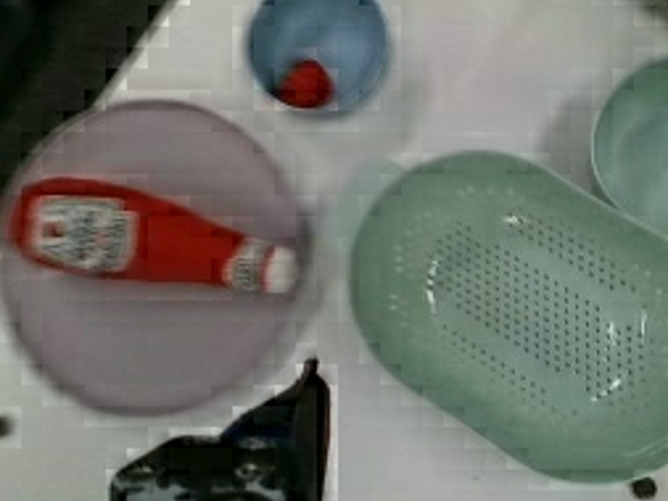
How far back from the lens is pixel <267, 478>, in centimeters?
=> Pixel <267, 478> sits about 11.1 centimeters away.
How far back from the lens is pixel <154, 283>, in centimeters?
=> Pixel <154, 283> sits about 59.7 centimeters away.
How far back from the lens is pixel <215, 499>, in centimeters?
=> Pixel <215, 499> sits about 10.5 centimeters away.
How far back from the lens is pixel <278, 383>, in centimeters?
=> Pixel <278, 383> sits about 60.6 centimeters away.
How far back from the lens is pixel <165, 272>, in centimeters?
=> Pixel <165, 272> sits about 56.2 centimeters away.
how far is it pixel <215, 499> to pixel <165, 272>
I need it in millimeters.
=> Around 468 millimeters.
